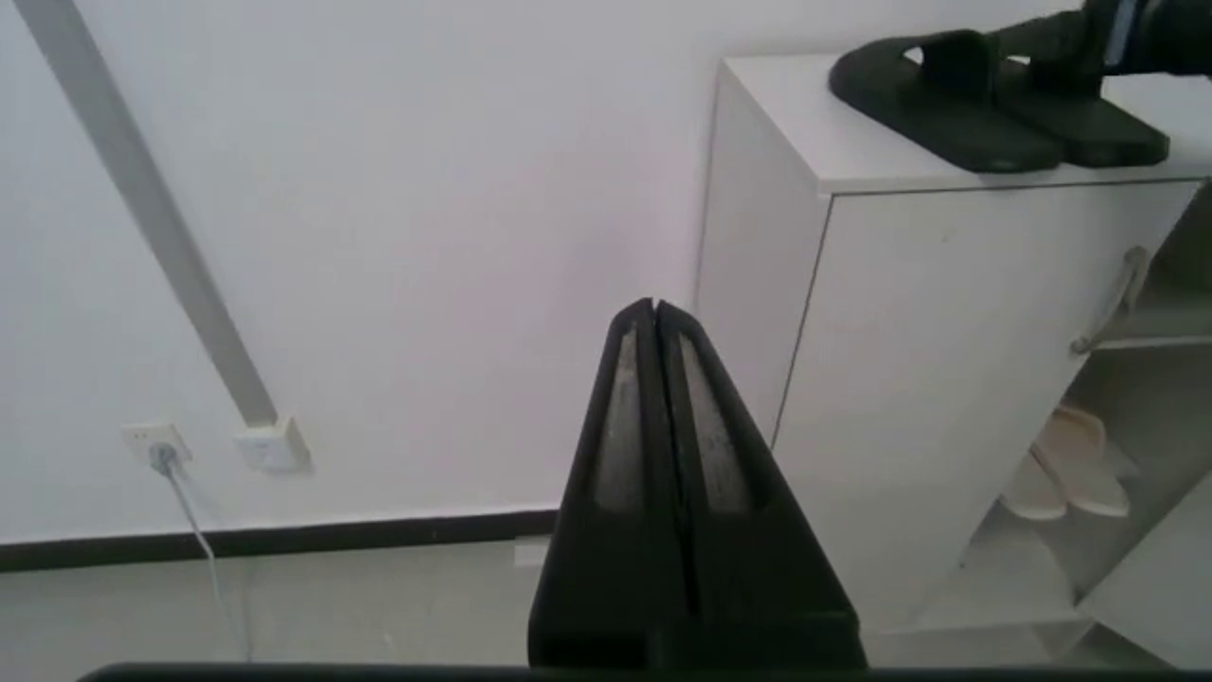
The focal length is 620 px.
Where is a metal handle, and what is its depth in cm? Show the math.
Position in the image: (1129, 285)
Endpoints: (1086, 353), (1147, 253)
Apparent span = sqrt((1147 - 1086)^2 + (353 - 253)^2) = 117 px
Actual span ≈ 8.1 cm
Distance from the camera = focal length * actual span / apparent span = 620 * 8.1 / 117 = 42.9 cm
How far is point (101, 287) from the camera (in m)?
0.663
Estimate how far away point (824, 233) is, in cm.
36.6
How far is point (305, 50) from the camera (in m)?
0.528
